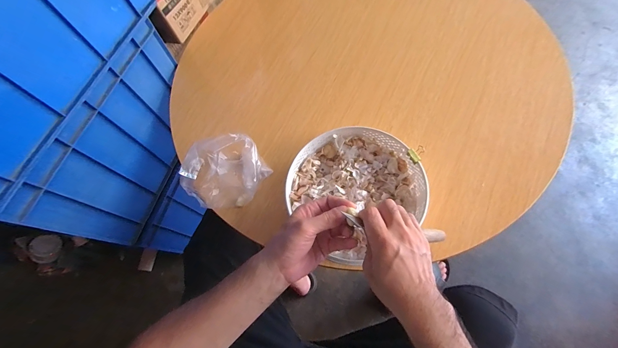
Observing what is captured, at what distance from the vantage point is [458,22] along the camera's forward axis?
64.7 centimetres

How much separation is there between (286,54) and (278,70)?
2.19 inches

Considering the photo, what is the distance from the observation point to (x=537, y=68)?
57.6cm

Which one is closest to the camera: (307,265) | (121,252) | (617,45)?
(307,265)

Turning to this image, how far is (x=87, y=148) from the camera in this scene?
519 millimetres

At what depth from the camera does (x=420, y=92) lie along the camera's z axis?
0.583 meters

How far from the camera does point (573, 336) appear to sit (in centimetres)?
82.8

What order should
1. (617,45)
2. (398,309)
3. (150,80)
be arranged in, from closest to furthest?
(398,309) → (150,80) → (617,45)

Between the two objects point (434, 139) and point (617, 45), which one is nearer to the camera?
point (434, 139)

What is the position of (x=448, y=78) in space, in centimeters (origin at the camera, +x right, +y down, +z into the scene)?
(30.5, -20.9, 58.8)

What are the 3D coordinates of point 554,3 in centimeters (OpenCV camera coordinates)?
(130.3, -90.4, 142.4)

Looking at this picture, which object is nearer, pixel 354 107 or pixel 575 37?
pixel 354 107

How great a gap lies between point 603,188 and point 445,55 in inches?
36.73

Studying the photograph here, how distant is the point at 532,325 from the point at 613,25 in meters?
1.557

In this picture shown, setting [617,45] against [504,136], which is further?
[617,45]

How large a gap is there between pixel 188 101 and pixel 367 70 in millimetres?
431

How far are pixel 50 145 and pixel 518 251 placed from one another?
4.234ft

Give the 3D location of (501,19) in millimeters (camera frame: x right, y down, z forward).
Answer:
(453, -362, 630)

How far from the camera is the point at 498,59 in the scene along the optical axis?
0.595 metres

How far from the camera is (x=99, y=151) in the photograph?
0.548m

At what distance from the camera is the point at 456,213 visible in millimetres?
483

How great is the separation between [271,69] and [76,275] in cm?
105.6

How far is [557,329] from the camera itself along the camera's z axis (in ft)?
2.733
